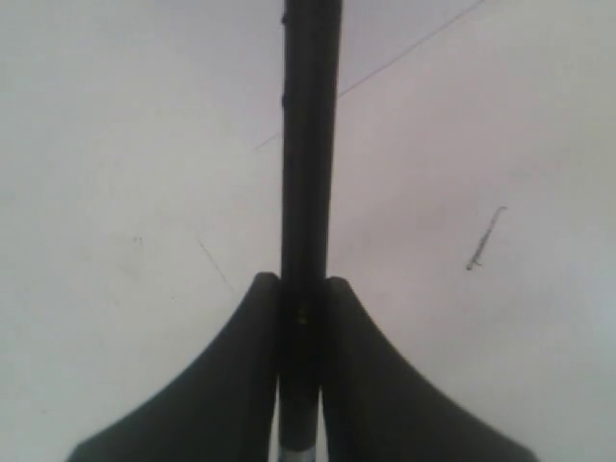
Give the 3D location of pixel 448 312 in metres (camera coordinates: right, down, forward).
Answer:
(0.063, 0.045, 0.211)

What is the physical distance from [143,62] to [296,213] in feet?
0.258

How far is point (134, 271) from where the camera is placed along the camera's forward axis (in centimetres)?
17.3

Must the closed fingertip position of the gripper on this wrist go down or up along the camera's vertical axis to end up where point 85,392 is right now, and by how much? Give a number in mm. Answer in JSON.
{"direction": "down", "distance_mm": 40}

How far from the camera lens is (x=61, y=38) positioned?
13.9cm

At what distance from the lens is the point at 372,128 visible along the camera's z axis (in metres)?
0.170

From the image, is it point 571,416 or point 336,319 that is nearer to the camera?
point 336,319

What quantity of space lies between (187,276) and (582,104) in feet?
0.539

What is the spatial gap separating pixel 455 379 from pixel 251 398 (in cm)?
18.6

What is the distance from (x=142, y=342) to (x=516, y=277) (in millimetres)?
160

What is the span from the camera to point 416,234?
191 millimetres

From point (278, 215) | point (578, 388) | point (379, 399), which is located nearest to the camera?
point (379, 399)

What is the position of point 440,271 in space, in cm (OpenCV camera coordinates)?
(5.6, 2.6, 20.1)

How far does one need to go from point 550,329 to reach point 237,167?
17.0 cm

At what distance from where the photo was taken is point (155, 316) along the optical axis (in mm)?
182

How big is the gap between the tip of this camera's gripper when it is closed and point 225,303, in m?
0.073

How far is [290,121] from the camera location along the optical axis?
0.099 meters

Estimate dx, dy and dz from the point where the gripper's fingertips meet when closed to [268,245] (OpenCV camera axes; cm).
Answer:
(-1.4, -1.8, 6.0)

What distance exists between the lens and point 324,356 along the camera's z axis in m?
0.104

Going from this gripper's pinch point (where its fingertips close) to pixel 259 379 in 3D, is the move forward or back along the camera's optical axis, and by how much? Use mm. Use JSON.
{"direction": "back", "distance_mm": 44}

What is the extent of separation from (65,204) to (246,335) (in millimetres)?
101

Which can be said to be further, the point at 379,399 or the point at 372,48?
the point at 372,48

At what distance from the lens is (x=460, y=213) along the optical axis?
19.2cm

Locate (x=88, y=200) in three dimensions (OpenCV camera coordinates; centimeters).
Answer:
(-7.3, -0.3, 15.9)

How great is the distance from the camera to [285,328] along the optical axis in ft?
0.354

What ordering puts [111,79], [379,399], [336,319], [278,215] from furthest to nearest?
[278,215], [111,79], [336,319], [379,399]

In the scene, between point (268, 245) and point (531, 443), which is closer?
point (268, 245)
